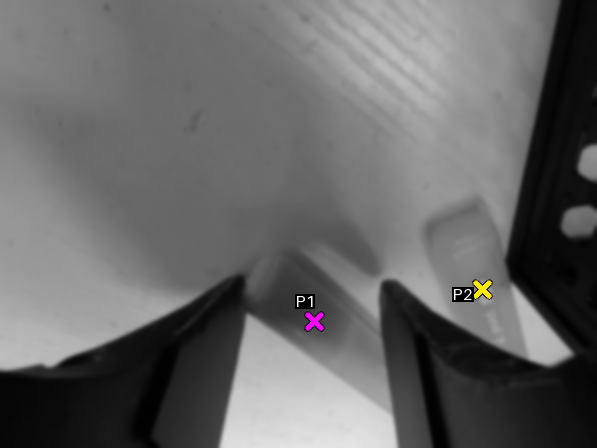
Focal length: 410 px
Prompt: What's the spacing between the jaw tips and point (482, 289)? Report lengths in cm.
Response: Distance is 6.3 centimeters.

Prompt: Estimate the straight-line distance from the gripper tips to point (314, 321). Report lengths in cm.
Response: Roughly 1.3 centimeters.

